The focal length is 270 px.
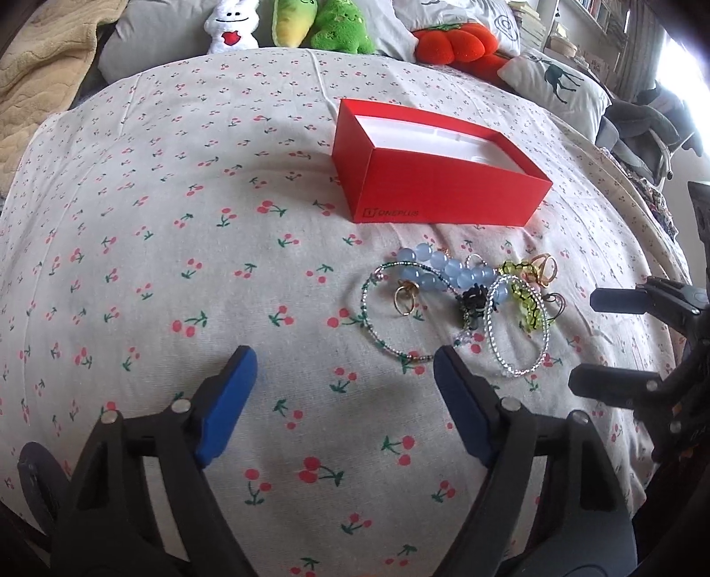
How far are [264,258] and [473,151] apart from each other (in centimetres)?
21.3

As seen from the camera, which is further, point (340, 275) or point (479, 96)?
point (479, 96)

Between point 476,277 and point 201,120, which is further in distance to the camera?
point 201,120

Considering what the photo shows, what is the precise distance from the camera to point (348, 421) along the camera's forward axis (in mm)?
107

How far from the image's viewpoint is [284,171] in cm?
19.4

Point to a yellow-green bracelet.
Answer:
(527, 306)

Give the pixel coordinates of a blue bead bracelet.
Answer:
[448, 268]

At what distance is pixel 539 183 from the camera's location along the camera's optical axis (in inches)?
6.84

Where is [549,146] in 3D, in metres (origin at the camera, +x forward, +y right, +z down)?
(0.408, 0.443, -0.286)

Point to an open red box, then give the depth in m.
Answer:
(443,195), 0.172 m

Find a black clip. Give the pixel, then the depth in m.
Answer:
[475,302], 0.143 m

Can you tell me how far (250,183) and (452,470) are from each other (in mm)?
210

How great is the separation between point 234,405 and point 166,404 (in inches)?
1.79

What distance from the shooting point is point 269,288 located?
13.8 centimetres

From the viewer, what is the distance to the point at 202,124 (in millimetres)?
226

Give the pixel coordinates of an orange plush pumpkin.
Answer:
[448, 42]

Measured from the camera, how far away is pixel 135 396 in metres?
0.09

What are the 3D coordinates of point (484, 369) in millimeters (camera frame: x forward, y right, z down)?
(128, 77, 49)

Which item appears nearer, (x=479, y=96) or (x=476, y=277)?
(x=476, y=277)

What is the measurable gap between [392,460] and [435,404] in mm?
34

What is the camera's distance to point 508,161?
0.22 m

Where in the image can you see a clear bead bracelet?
(519,374)

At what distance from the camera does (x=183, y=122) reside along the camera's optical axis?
22.8 cm
